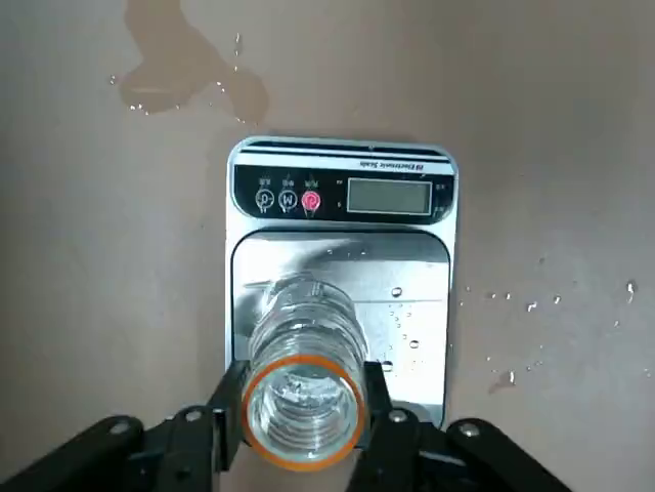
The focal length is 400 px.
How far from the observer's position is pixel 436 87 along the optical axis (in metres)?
0.268

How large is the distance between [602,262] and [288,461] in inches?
10.74

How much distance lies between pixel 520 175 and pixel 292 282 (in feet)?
0.576

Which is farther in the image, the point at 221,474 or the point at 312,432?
the point at 221,474

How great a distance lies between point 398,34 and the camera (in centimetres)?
26.3

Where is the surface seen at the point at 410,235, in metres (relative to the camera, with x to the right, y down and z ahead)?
(0.053, -0.011, 0.259)

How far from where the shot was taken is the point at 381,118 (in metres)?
0.268

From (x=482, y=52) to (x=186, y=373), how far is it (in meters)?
0.301

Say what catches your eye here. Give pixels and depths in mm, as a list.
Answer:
- electronic balance (342, 200): 255 mm

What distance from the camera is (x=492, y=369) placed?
291 mm

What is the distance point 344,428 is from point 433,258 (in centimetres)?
15.5

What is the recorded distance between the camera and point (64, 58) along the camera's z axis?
0.254 metres

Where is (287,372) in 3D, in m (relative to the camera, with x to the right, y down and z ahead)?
(-0.014, 0.040, 0.132)

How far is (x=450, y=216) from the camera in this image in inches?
10.30

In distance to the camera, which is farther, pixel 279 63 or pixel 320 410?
pixel 279 63

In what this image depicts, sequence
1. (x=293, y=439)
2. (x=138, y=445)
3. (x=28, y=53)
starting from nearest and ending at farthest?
(x=138, y=445) < (x=293, y=439) < (x=28, y=53)

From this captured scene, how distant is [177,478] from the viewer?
0.077m

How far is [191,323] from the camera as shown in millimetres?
275
